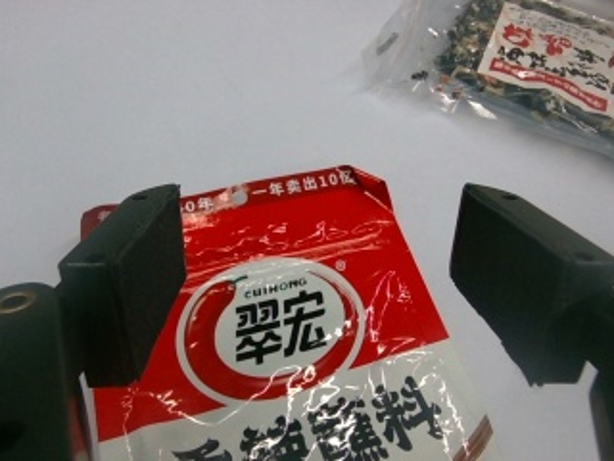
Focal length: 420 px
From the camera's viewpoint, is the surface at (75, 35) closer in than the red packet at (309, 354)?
no
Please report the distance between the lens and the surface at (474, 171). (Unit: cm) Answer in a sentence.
From where the picture was taken, the surface at (474, 171) is about 25.5 centimeters away.
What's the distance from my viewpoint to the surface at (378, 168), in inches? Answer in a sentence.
In this image, the depth of the surface at (378, 168) is roughly 9.8 inches.
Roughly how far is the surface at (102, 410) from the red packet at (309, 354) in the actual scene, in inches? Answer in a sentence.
From the surface at (102, 410) to the red packet at (309, 354) it is 3.4 inches.
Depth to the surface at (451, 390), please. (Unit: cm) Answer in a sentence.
The camera is separated from the surface at (451, 390) by 18.3 centimeters.
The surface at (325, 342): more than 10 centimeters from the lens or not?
yes
